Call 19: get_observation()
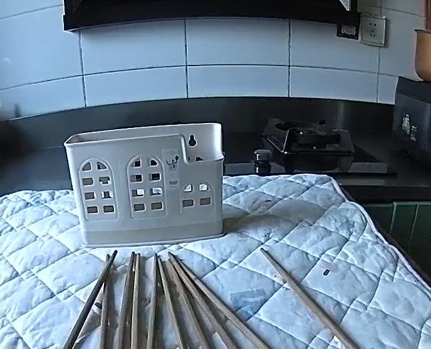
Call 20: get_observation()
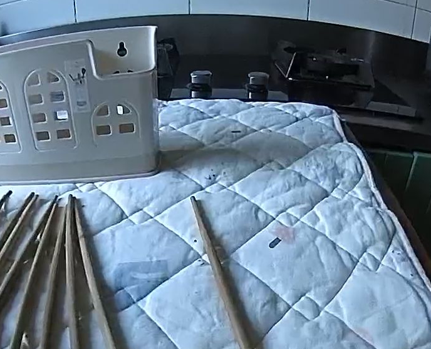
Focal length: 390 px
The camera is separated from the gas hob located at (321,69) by 80.3 cm.
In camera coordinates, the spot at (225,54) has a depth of 105.6 cm.
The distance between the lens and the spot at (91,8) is 101.4 cm.
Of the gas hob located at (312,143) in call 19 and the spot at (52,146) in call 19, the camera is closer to the gas hob located at (312,143) in call 19.
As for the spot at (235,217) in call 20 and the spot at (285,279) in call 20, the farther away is the spot at (235,217) in call 20.
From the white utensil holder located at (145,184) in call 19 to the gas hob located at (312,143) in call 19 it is 63.2 cm.
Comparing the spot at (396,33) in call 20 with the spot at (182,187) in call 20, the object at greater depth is the spot at (396,33) in call 20.
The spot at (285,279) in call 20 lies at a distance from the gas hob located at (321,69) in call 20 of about 65.5 cm.
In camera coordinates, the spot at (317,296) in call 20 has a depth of 23.9 cm.
